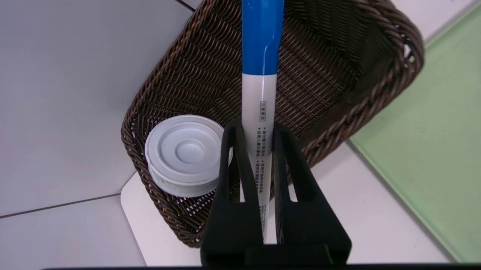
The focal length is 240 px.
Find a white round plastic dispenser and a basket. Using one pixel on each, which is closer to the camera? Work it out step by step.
White round plastic dispenser: pixel (184, 140), depth ≈ 31.8 cm
Basket: pixel (351, 51), depth ≈ 25.1 cm
Comparison: 25.1 < 31.8
Closer: basket
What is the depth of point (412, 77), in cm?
16.2
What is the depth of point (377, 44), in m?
0.20
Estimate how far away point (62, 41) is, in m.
0.22
